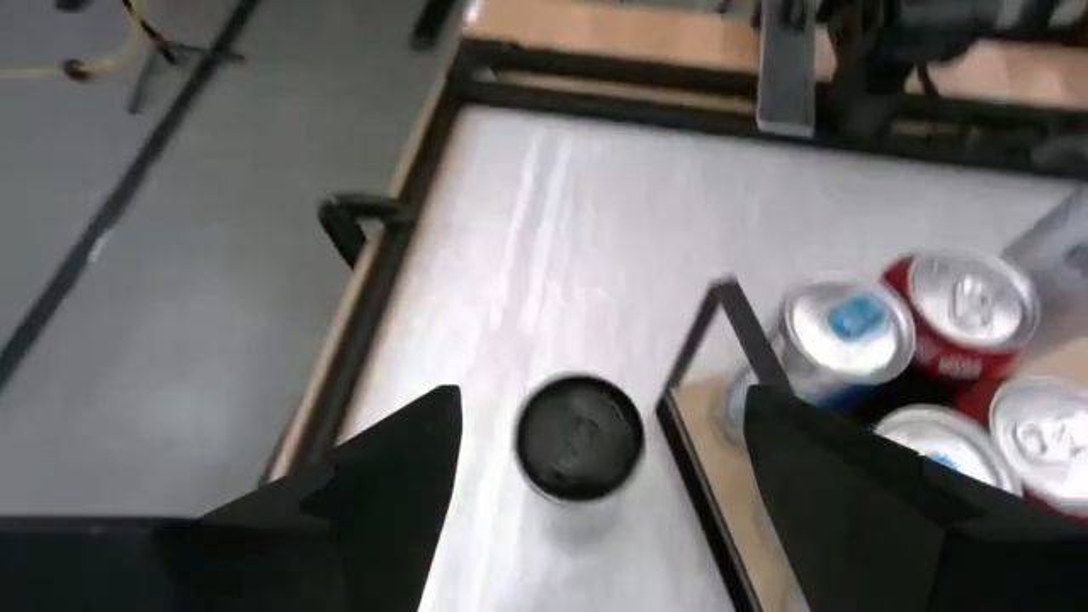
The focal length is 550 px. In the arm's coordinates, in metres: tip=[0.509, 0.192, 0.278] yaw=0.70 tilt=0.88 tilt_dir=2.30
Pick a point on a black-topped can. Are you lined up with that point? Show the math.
Black-topped can: at (580, 444)
Going straight down, the gripper lands at: (583, 560)
Error right in the picture: about -0.002 m
Error up in the picture: about 0.028 m
Picture right, in the arm's axes = (cos(yaw), sin(yaw)) = (cos(0.70), sin(0.70)) = (0.765, 0.644)
Picture up, in the arm's axes = (-sin(yaw), cos(yaw)) = (-0.644, 0.765)
Move = error right * picture right + error up * picture up = -0.002 * (0.765, 0.644) + 0.028 * (-0.644, 0.765) = (-0.020, 0.020) m
New position = tip + move = (0.509, 0.192) + (-0.020, 0.020) = (0.489, 0.212) m
Length of the move = sqrt((-0.020)^2 + 0.020^2) = 0.028 m
Lined up (within 0.02 m)? 0.028 >= 0.02, so no
